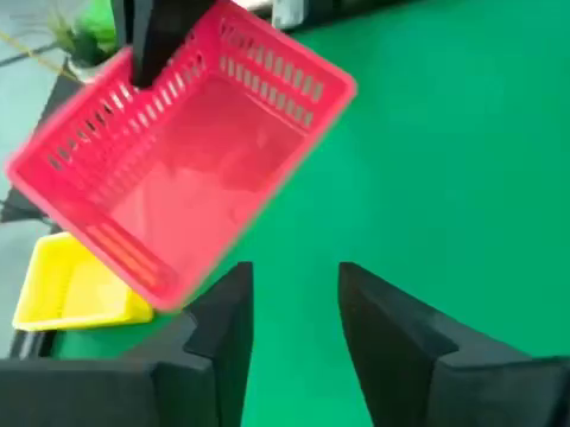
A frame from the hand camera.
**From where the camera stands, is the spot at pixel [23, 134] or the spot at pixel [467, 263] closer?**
the spot at pixel [467, 263]

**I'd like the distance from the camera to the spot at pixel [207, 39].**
roughly 22.4cm

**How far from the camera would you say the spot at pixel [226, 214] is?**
roughly 22.9cm

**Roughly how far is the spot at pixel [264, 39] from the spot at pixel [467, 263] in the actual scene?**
roughly 27.1cm

